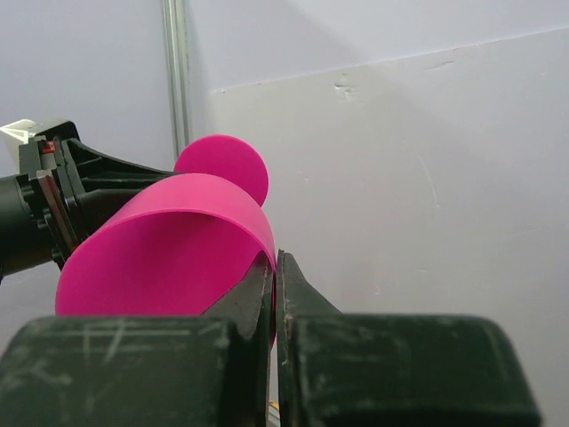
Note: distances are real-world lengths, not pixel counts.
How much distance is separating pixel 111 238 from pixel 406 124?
360 mm

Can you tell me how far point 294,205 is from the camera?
0.543m

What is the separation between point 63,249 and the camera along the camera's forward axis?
0.183 m

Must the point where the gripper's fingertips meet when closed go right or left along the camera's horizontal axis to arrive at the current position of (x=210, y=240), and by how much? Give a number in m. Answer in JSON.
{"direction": "left", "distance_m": 0.033}

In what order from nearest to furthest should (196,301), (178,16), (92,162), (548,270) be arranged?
(196,301) < (92,162) < (548,270) < (178,16)

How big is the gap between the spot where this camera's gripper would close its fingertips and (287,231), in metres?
0.413

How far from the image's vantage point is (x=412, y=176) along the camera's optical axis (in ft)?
1.343

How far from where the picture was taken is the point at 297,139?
520mm

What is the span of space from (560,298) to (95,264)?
394 mm

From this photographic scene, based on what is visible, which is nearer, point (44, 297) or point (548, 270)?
point (548, 270)

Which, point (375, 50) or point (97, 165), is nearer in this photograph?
point (97, 165)

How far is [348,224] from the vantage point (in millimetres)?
482

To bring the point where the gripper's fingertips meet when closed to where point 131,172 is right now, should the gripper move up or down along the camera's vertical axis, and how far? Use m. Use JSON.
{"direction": "up", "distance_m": 0.048}

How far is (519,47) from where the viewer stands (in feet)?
1.057

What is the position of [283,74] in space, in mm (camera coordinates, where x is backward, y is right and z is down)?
(-520, 5, -214)

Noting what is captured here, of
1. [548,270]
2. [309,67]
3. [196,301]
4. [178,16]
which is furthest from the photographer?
[178,16]

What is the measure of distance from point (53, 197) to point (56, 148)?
73 mm

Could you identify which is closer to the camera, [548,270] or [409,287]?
[548,270]

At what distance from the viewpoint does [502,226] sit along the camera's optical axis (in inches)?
13.91

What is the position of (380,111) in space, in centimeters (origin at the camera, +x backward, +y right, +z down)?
(-42.6, 12.3, -12.9)

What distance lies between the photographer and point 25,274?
54.0 centimetres

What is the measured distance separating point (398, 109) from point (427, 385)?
1.391ft

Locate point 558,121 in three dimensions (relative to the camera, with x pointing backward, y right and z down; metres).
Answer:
(-0.310, 0.251, -0.086)

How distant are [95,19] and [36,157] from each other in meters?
0.504

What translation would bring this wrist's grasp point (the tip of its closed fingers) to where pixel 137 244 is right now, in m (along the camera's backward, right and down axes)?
(-0.006, -0.061, -0.006)

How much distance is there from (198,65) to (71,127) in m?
0.433

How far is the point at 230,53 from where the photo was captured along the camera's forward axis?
590 millimetres
